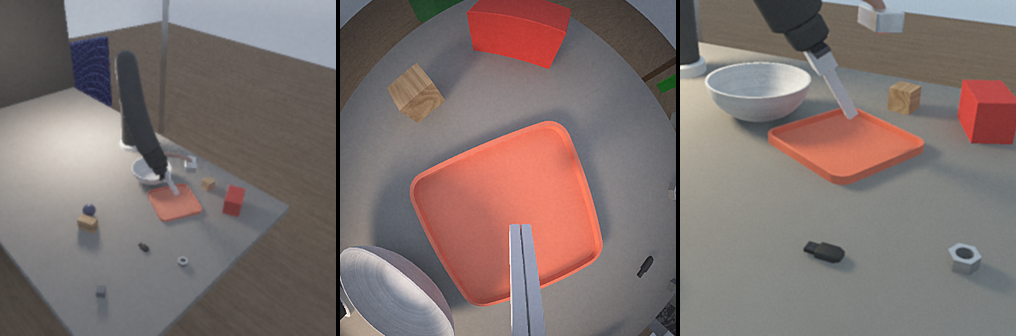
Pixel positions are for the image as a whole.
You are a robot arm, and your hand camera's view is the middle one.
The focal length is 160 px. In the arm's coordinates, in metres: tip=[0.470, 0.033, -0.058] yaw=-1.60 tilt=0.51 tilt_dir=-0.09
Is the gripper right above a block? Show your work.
Block: at (518, 26)
Going straight down, the gripper lands at: (514, 217)
Error right in the image ≈ 0.000 m
Error up in the image ≈ 0.167 m
Image right, in the arm's axes = (cos(yaw), sin(yaw)) = (cos(-1.60), sin(-1.60)) = (-0.029, -1.000)
Image up, in the arm's axes = (-sin(yaw), cos(yaw)) = (1.000, -0.029)
Move = error right × image right + error up × image up = 0.000 × (-0.029, -1.000) + 0.167 × (1.000, -0.029) = (0.167, -0.005) m
New position = tip + move = (0.470, 0.033) + (0.167, -0.005) = (0.637, 0.028) m
Length of the move = √(0.167² + (-0.005)²) = 0.167 m
Lined up (within 0.02 m)? 0.167 ≥ 0.02, so no
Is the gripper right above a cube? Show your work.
Cube: at (415, 94)
Going straight down, the gripper lands at: (514, 217)
Error right in the image ≈ -0.083 m
Error up in the image ≈ 0.104 m
Image right, in the arm's axes = (cos(yaw), sin(yaw)) = (cos(-1.60), sin(-1.60)) = (-0.029, -1.000)
Image up, in the arm's axes = (-sin(yaw), cos(yaw)) = (1.000, -0.029)
Move = error right × image right + error up × image up = -0.083 × (-0.029, -1.000) + 0.104 × (1.000, -0.029) = (0.106, 0.080) m
New position = tip + move = (0.470, 0.033) + (0.106, 0.080) = (0.576, 0.113) m
Length of the move = √(0.106² + 0.080²) = 0.133 m
Lined up (within 0.02 m)? 0.133 ≥ 0.02, so no
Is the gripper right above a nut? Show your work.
Nut: at (672, 190)
Going straight down, the gripper lands at: (514, 217)
Error right in the image ≈ 0.239 m
Error up in the image ≈ 0.023 m
Image right, in the arm's axes = (cos(yaw), sin(yaw)) = (cos(-1.60), sin(-1.60)) = (-0.029, -1.000)
Image up, in the arm's axes = (-sin(yaw), cos(yaw)) = (1.000, -0.029)
Move = error right × image right + error up × image up = 0.239 × (-0.029, -1.000) + 0.023 × (1.000, -0.029) = (0.016, -0.240) m
New position = tip + move = (0.470, 0.033) + (0.016, -0.240) = (0.486, -0.207) m
Length of the move = √(0.016² + (-0.240)²) = 0.241 m
Lined up (within 0.02 m)? 0.241 ≥ 0.02, so no
